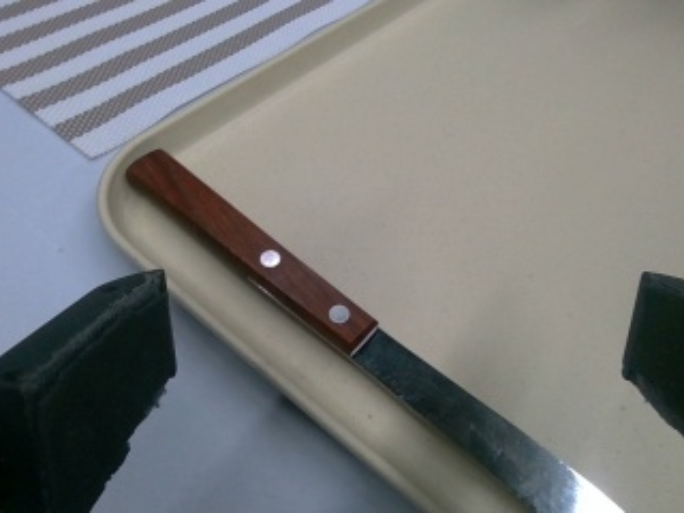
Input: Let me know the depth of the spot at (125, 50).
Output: 215 mm
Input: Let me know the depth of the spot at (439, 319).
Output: 147 mm
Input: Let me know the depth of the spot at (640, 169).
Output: 196 mm
